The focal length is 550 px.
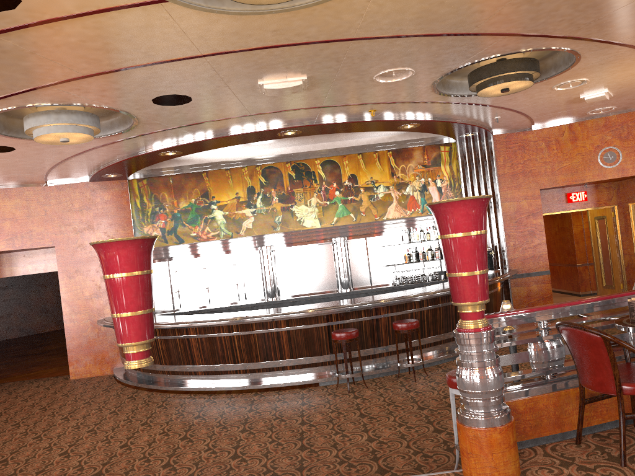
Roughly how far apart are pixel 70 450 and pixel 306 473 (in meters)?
2.90

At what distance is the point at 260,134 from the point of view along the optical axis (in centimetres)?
781

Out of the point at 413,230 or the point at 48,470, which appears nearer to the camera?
the point at 48,470

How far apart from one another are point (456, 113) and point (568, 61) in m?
2.01

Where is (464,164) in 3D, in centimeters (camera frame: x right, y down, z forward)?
(277, -153, 1039)

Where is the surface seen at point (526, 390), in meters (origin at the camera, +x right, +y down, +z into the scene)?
(1.36, 0.94, 3.57)

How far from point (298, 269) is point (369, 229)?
157 centimetres

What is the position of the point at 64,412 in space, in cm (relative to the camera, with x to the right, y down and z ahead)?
(-350, 231, 761)

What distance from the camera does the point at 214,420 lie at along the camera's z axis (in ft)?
20.9

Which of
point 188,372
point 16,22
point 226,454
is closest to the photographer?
point 16,22

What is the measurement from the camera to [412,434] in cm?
516

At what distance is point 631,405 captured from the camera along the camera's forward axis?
3.66m

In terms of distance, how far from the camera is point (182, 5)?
376cm

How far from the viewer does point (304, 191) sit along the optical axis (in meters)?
10.4

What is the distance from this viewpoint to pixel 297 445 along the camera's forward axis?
5228mm

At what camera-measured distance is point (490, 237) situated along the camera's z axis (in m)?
10.3

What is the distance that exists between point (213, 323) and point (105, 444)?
6.66ft

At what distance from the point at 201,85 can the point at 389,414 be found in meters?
3.92

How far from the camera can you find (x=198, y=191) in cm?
1040

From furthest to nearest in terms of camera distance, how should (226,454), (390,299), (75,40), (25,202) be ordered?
1. (25,202)
2. (390,299)
3. (226,454)
4. (75,40)

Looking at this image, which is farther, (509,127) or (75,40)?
(509,127)

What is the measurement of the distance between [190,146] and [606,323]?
6071mm

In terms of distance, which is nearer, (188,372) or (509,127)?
(188,372)
